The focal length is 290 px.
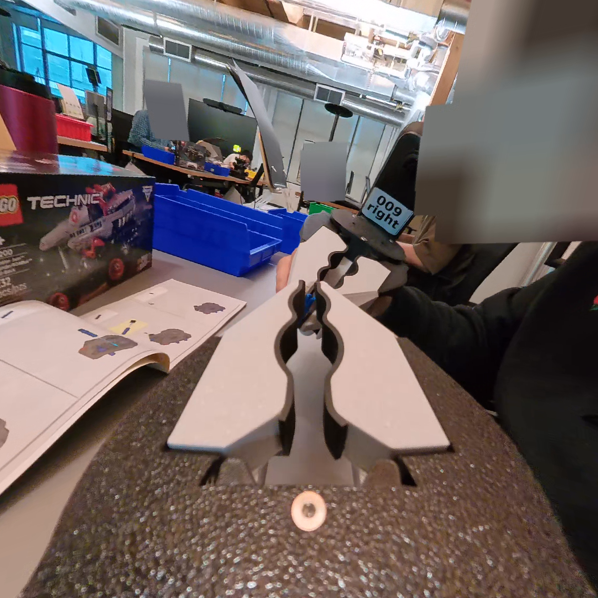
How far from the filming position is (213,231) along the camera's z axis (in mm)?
525

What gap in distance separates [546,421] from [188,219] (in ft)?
1.846

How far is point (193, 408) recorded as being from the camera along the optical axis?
72 mm

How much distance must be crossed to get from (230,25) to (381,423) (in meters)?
6.286

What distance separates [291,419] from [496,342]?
0.368 meters

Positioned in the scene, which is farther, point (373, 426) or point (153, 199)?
point (153, 199)

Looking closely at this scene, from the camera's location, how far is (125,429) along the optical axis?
0.068 m

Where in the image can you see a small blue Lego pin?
(309,302)

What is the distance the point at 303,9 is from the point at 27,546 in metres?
4.968

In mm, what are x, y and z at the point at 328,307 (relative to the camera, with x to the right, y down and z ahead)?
(12, 4, 114)

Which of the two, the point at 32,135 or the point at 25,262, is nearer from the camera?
the point at 25,262

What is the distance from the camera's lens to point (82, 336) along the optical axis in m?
0.235

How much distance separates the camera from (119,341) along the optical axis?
239mm

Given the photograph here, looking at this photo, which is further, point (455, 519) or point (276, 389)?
point (276, 389)

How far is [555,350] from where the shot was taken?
26.5 centimetres

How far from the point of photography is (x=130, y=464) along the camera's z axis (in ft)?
0.197

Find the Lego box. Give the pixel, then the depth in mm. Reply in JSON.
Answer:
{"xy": [62, 231], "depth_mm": 289}

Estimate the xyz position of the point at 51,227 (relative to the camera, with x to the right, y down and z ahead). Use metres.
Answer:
(-0.225, -0.064, 0.277)

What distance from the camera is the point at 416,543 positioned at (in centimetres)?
4.3
